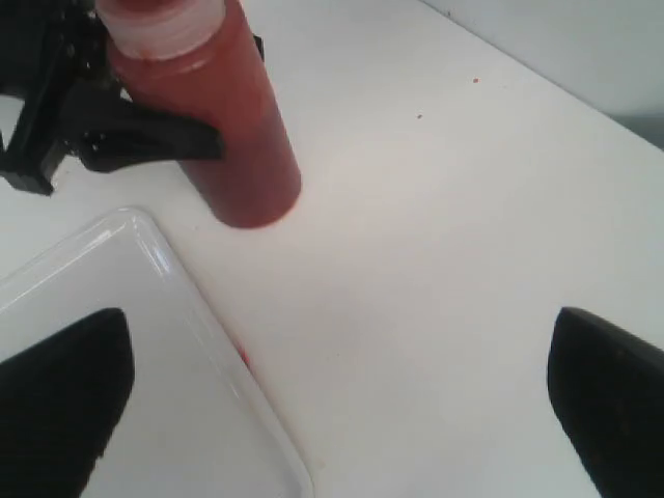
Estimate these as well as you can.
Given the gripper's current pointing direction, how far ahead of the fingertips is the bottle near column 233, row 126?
approx. 16.2 cm
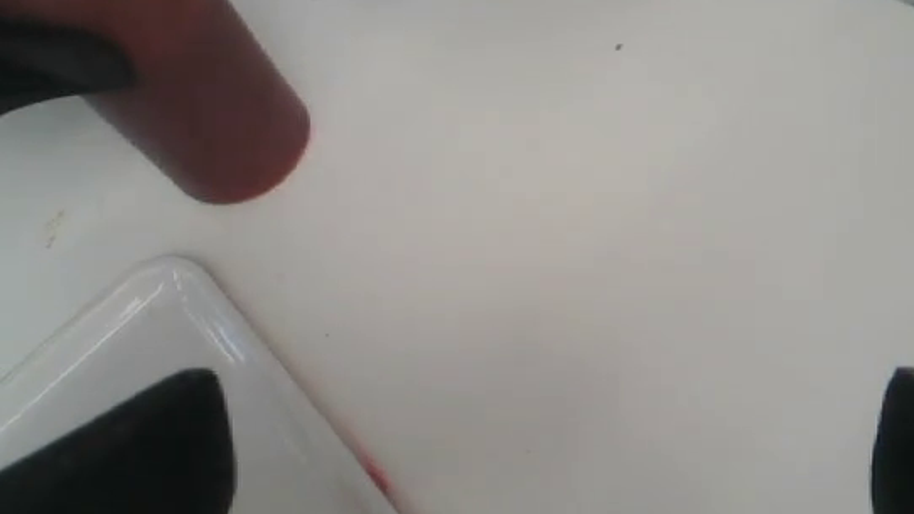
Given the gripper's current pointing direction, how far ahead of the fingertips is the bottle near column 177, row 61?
approx. 22.3 cm
